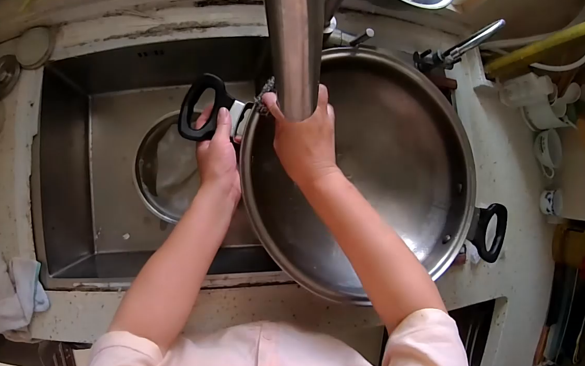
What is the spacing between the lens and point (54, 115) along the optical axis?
461mm

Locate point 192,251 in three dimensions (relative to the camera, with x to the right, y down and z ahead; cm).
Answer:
(-10.8, 7.5, 33.1)

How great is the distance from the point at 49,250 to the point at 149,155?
0.277 metres

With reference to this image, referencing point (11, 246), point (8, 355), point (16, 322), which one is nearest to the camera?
point (16, 322)

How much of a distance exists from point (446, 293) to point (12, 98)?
35.49 inches

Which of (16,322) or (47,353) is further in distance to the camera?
(47,353)

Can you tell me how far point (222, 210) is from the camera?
1.187ft

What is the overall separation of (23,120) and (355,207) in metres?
0.539

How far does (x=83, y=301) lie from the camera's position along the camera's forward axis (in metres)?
0.410

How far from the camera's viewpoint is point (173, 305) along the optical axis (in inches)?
12.36

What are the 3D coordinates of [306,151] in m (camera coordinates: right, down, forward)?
(0.016, -0.034, 0.345)

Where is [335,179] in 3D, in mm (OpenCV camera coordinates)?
(47, -4, 349)

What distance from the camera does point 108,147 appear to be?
0.626m

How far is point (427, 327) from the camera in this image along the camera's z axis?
0.899 feet

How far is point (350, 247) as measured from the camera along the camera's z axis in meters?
0.333

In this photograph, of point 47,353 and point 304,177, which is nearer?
point 304,177

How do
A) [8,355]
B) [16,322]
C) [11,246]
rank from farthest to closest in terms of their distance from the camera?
[8,355] > [11,246] > [16,322]

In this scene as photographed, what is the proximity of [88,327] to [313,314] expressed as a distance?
38.2cm

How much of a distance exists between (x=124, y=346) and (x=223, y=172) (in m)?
0.225

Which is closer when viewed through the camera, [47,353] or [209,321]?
[209,321]

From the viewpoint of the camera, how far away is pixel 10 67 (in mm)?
376

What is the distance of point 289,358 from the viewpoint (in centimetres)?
31.9

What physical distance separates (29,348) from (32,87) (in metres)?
0.593
